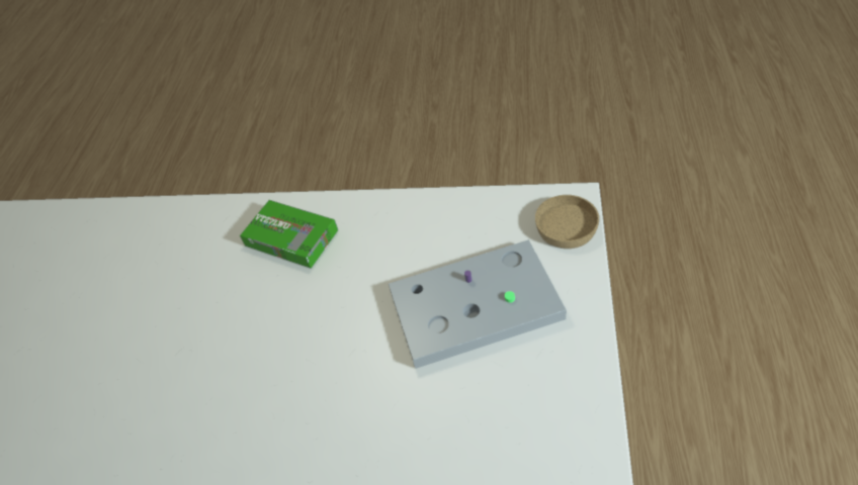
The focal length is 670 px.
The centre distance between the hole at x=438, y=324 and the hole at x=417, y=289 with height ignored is 6 cm.
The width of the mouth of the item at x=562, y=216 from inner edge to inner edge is 7 cm.
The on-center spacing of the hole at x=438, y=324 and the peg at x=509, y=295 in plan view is 9 cm.
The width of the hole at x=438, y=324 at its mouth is 2 cm.
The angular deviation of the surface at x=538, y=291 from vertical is 90°.
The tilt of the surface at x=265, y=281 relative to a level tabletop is 0°.
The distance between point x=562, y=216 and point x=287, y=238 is 34 cm.
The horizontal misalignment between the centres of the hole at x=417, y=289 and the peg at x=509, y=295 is 11 cm.
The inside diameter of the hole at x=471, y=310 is 2 cm.
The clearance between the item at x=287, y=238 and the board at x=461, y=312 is 11 cm.
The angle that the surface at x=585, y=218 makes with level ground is 1°.
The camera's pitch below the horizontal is 50°.
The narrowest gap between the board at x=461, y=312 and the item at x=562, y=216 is 2 cm.
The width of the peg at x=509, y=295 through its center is 1 cm.
